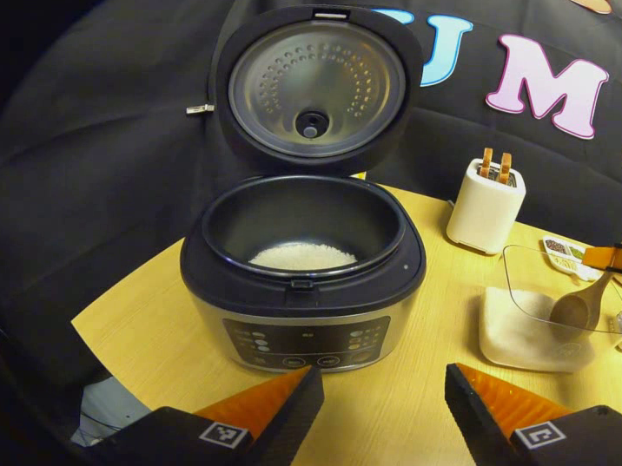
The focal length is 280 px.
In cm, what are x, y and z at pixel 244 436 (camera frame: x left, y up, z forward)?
(3.0, -7.6, 6.9)

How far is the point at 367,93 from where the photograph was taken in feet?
0.922

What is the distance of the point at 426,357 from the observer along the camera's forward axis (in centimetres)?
27.7

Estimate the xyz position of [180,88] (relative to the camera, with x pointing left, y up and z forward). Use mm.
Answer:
(460, 512, 710)

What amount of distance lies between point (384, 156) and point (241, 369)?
1.110 feet

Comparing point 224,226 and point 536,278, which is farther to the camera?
point 536,278

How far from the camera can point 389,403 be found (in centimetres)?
22.8

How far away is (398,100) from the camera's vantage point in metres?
0.278

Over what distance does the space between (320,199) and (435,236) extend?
300 mm

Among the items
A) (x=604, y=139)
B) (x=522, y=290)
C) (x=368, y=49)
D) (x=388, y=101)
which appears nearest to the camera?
(x=368, y=49)

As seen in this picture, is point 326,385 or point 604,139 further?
point 604,139

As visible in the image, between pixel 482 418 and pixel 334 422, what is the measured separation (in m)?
0.200

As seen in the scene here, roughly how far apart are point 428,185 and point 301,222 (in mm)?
532

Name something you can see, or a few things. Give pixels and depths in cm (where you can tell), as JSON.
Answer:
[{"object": "wooden spoon", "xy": [578, 308], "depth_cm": 19.6}, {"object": "clear rice container", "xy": [536, 334]}, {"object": "rice cooker", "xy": [302, 308], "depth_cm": 17.8}]

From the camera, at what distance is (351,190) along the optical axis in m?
0.341

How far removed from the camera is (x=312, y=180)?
13.66 inches

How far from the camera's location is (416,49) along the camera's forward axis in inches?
8.45

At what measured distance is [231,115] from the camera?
0.983ft
